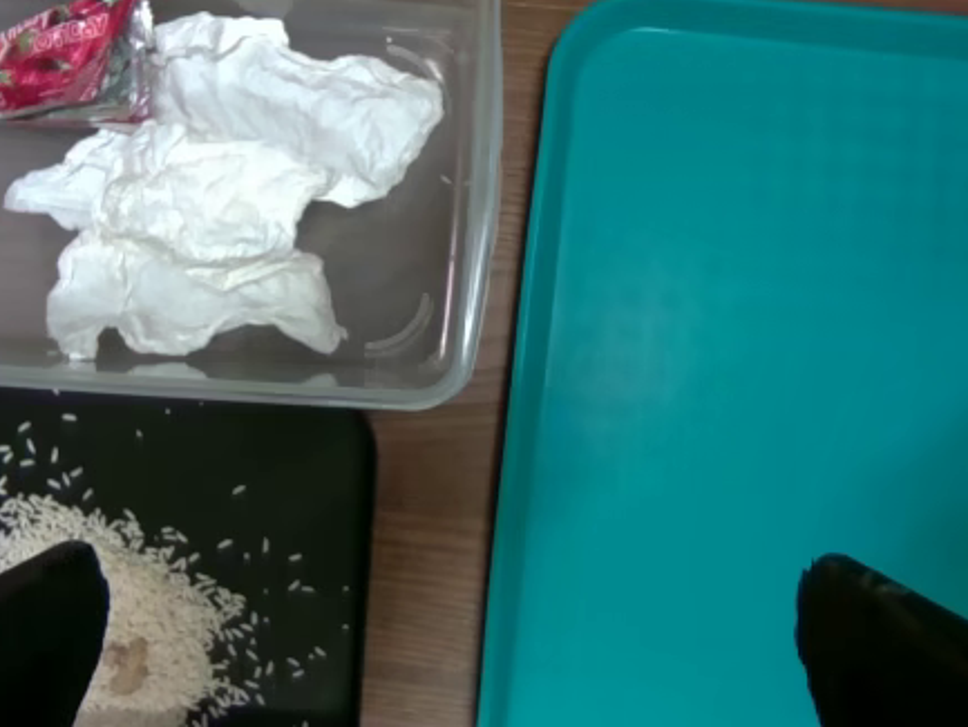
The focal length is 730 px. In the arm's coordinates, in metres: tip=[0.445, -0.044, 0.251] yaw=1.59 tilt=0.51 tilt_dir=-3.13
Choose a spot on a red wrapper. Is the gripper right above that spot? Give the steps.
Red wrapper: pixel (54, 74)
Going straight down, the gripper lands at: (450, 425)
Error right in the picture ≈ -0.176 m
Error up in the picture ≈ 0.154 m
Picture right, in the arm's axes = (cos(yaw), sin(yaw)) = (cos(1.59), sin(1.59)) = (-0.019, 1.000)
Picture up, in the arm's axes = (-sin(yaw), cos(yaw)) = (-1.000, -0.019)
Move = error right × picture right + error up × picture up = -0.176 × (-0.019, 1.000) + 0.154 × (-1.000, -0.019) = (-0.151, -0.179) m
Goal = tip + move = (0.445, -0.044) + (-0.151, -0.179) = (0.294, -0.223) m
Distance to move = √((-0.151)² + (-0.179)²) = 0.234 m
Lined up (within 0.02 m)? 0.234 ≥ 0.02, so no
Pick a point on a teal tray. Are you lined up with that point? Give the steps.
Teal tray: pixel (774, 414)
Going straight down, the gripper lands at: (450, 425)
Error right in the picture ≈ 0.155 m
Error up in the picture ≈ 0.006 m
Picture right, in the arm's axes = (cos(yaw), sin(yaw)) = (cos(1.59), sin(1.59)) = (-0.019, 1.000)
Picture up, in the arm's axes = (-sin(yaw), cos(yaw)) = (-1.000, -0.019)
Move = error right × picture right + error up × picture up = 0.155 × (-0.019, 1.000) + 0.006 × (-1.000, -0.019) = (-0.009, 0.155) m
Goal = tip + move = (0.445, -0.044) + (-0.009, 0.155) = (0.436, 0.111) m
Distance to move = √((-0.009)² + 0.155²) = 0.155 m
Lined up (within 0.02 m)? 0.155 ≥ 0.02, so no
